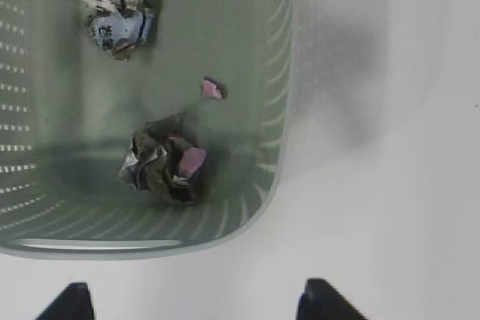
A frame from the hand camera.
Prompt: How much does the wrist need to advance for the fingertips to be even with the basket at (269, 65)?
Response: 7.1 in

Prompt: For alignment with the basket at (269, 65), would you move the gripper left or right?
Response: Right

